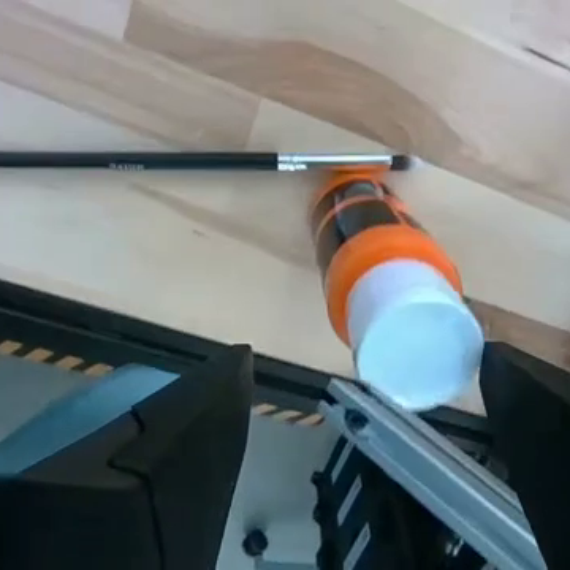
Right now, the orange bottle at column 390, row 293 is 16 millimeters from the gripper tips.
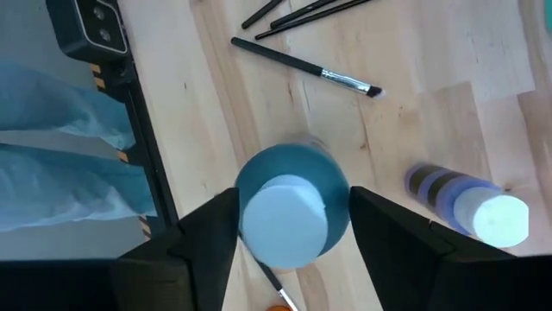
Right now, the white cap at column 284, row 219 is 23 millimeters from the gripper tips.
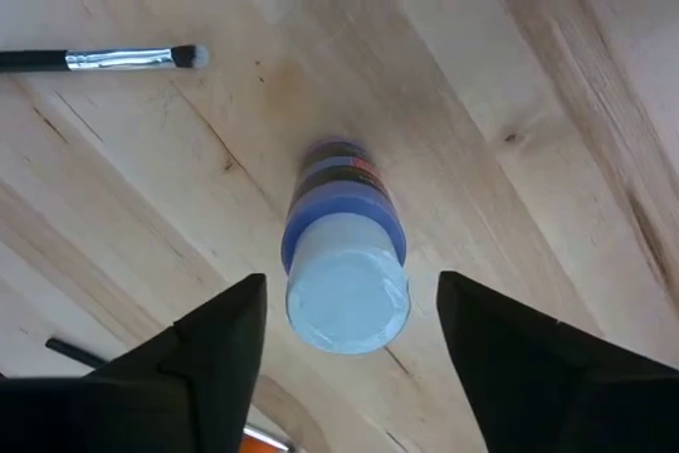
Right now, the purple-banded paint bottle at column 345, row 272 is 25 millimeters from the gripper tips.
